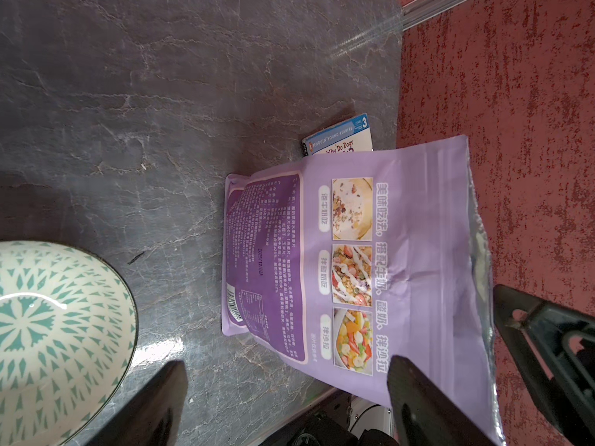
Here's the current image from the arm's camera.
Is it the breakfast bowl at [10, 335] or the blue dog book at [341, 139] that's farther from the camera? blue dog book
What's farther from the viewpoint: the surface at [173, 85] or the pouch at [361, 266]? surface at [173, 85]
how far away is the surface at [357, 361] from the camera in this shot
In inches, please. Roughly is fine. Just the number. 7
depth of the surface at [224, 193]
In inches, please. Roughly is fine. Just the number. 11
Is it the surface at [377, 331] or the surface at [210, 107] that's farther from the camera? surface at [210, 107]
Need depth of the surface at [114, 284] from the camera. In inches, please. Roughly is fine. Just the number. 7
Give me the depth of the surface at [355, 340]. In inches, please. Roughly is fine. Just the number. 7
Please estimate how far the pouch at [361, 266] lies from the blue dog book at [341, 139]. In inches, please. Roughly is fine. Just the number. 11
